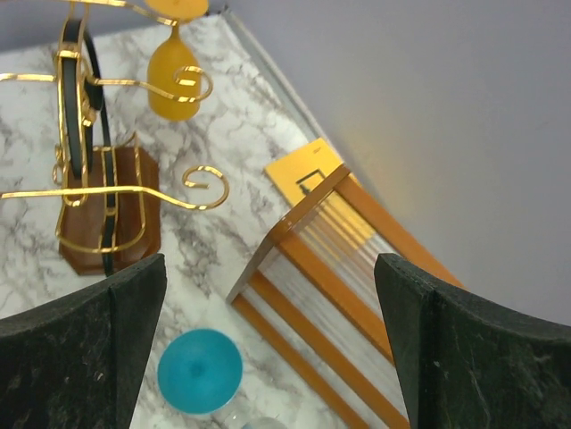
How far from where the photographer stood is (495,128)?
0.456 m

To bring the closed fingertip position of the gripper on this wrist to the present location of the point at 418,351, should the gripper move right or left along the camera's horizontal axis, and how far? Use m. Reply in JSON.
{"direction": "right", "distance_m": 0.046}

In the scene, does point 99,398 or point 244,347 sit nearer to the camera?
point 99,398

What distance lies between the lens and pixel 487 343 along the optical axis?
0.228ft

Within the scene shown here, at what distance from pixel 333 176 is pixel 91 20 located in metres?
0.656

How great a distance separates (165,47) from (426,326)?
48.8 centimetres

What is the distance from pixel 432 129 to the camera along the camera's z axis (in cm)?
53.2

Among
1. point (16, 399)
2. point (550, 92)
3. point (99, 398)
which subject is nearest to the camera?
point (16, 399)

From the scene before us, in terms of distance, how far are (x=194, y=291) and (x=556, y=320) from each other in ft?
1.741

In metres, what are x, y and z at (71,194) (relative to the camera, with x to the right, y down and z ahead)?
(-0.169, -0.017, 0.273)

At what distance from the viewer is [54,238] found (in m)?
0.511

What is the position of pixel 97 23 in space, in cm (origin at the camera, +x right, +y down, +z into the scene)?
(-37.7, -38.2, 69.0)

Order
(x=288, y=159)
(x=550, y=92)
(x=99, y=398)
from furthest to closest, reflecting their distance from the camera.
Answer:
(x=288, y=159), (x=550, y=92), (x=99, y=398)

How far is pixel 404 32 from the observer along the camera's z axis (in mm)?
501

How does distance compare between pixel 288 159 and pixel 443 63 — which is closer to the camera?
pixel 443 63

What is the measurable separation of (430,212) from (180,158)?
0.445 meters

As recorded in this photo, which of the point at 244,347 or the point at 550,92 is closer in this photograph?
the point at 550,92

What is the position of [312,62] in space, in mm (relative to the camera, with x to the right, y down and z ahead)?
(50, -301, 684)

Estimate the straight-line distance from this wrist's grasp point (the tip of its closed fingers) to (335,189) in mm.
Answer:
187

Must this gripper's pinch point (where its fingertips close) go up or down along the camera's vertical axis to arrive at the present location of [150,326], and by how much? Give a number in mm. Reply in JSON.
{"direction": "down", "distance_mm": 23}

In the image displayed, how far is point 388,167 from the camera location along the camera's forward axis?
2.095 ft

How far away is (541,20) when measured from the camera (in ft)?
1.220

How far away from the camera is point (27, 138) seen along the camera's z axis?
55.8 cm

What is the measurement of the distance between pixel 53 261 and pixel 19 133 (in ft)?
0.744

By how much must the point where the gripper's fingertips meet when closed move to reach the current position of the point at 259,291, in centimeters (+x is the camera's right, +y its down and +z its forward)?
(-2.5, 6.8, 25.5)

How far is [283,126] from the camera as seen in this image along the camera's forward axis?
71.5 centimetres

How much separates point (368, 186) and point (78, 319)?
0.659 m
